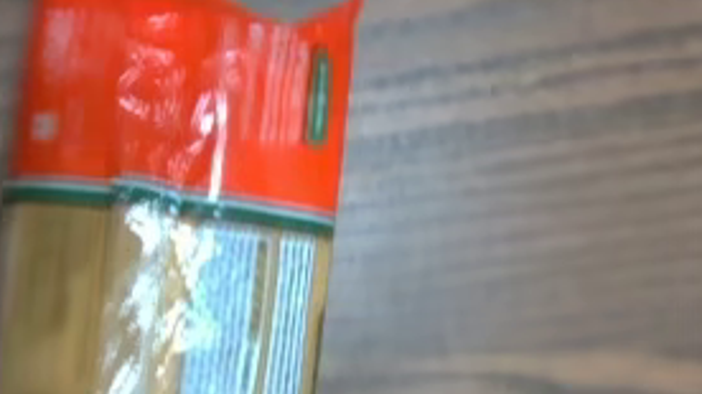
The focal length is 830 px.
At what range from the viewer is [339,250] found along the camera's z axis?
244 mm

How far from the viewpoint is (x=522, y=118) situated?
0.26 m

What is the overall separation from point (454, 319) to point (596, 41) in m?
0.10

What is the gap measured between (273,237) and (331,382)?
58 millimetres

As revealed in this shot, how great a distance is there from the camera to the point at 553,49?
0.871ft

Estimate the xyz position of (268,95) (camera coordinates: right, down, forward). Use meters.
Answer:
(-0.021, -0.025, 0.208)

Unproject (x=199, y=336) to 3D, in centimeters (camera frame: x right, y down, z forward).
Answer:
(-3.6, 3.4, 19.5)

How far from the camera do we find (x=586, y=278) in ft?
0.85

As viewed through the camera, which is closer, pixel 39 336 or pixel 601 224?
pixel 39 336

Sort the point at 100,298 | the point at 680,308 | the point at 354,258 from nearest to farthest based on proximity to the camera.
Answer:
1. the point at 100,298
2. the point at 354,258
3. the point at 680,308

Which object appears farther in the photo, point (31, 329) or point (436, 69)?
point (436, 69)

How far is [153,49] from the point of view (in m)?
0.20

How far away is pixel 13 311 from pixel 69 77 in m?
0.06

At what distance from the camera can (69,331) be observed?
0.628 ft

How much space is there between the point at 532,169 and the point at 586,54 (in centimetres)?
4.1

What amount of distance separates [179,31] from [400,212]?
0.09 m

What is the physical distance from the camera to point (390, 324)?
0.24 m

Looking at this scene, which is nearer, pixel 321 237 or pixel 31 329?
pixel 31 329

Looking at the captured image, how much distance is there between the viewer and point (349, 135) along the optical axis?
248 millimetres

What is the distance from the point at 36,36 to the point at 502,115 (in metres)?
0.14

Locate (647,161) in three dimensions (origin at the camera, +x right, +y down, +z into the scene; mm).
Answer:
(95, -11, 268)

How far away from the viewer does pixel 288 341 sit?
0.678ft

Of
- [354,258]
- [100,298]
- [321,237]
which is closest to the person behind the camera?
[100,298]
